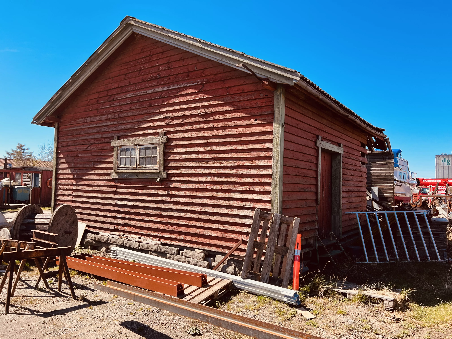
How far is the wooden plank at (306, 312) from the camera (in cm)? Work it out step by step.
Edges: (295, 308), (316, 317)
Physical size ≈ 32.9 cm
Size in the image = √((316 - 295)² + (317 - 308)²) = 23 px
Focal length ≈ 310 px
Depth = focal length · physical size / size in the image = 310 · 32.9 / 23 = 443.4 cm
